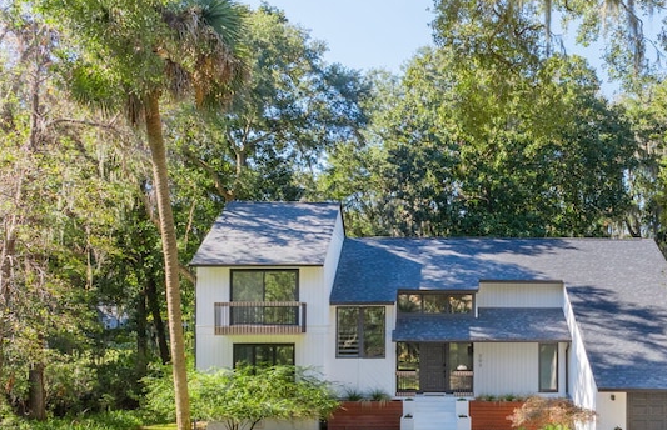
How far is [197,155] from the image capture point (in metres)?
27.9

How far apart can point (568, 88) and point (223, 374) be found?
1144 centimetres

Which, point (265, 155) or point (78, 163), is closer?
point (78, 163)

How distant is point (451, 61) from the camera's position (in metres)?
10.6

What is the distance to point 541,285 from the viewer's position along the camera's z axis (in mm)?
22502

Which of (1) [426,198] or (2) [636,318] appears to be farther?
(1) [426,198]

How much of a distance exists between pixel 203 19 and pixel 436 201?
1941 centimetres

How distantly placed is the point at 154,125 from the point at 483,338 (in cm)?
1236

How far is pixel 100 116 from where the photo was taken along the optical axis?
1573cm

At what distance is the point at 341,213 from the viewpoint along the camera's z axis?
81.5 ft

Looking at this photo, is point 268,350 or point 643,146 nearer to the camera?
point 268,350

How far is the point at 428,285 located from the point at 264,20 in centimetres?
1320

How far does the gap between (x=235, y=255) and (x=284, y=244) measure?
1485 millimetres

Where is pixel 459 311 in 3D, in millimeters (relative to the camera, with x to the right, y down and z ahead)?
(4044, 3105, 22795)

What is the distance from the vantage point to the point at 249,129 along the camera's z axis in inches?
1194

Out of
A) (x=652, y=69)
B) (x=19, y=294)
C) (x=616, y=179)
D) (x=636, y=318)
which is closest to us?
(x=652, y=69)

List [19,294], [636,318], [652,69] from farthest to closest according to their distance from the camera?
[636,318] > [19,294] > [652,69]

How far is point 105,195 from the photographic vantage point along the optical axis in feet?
58.8

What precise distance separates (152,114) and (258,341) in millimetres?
11312

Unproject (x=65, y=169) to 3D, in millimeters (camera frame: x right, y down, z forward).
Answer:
(-5834, -954, 17538)

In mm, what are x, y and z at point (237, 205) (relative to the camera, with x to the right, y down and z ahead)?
(-3037, -257, 24653)

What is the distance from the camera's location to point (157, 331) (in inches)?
1180

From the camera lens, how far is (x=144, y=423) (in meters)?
24.6
